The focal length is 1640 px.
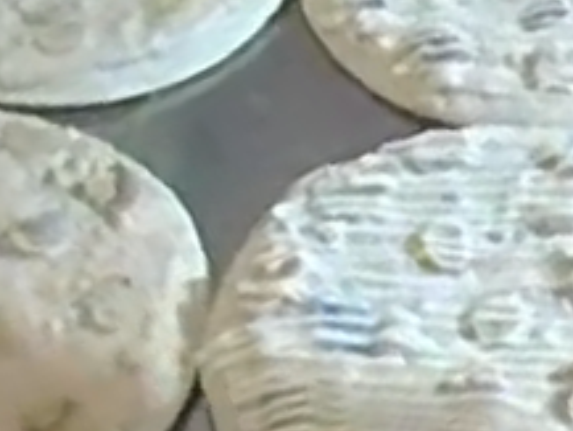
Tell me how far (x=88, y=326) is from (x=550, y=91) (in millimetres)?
204

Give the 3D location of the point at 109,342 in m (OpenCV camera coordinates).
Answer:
(-0.061, 0.043, 0.562)

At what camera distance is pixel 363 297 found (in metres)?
0.563

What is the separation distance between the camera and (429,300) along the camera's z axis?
1.851 feet

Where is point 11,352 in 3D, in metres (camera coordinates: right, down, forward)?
(-0.093, 0.047, 0.557)

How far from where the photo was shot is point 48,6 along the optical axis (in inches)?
26.62

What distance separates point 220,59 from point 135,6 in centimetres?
4.1

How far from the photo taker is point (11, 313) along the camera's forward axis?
1.871 feet

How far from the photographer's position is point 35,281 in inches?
22.85

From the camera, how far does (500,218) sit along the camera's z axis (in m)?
0.587

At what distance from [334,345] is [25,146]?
0.507 ft

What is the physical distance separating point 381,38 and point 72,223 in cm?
15.2

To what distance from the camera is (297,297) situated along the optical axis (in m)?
0.559

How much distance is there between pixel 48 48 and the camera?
659 millimetres

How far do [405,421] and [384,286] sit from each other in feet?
0.199

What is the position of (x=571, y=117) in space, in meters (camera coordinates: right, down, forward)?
(0.109, -0.037, 0.629)

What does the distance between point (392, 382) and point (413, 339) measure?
2.0 centimetres

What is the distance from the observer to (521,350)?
0.551 m
